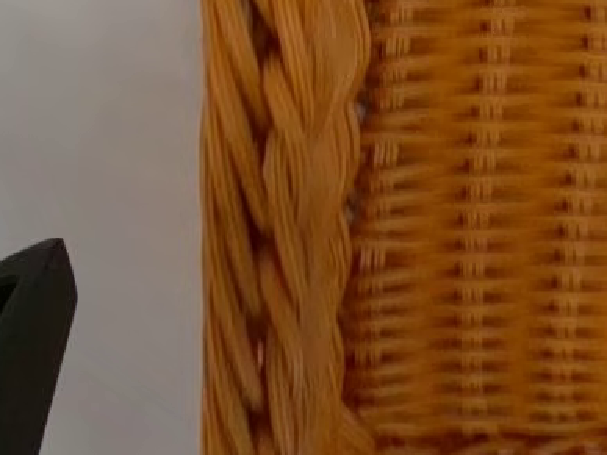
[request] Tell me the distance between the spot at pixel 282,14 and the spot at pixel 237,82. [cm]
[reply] 1.1 centimetres
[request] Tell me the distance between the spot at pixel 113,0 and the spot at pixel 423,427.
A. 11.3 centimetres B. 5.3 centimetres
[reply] A
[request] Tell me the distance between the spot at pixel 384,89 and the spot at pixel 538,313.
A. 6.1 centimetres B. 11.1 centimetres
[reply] A
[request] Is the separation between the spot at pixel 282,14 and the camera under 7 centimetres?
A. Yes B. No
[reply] B
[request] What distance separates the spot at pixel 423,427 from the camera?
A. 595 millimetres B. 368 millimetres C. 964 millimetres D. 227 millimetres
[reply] D
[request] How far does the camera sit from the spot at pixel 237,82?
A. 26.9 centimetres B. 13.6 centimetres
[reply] B
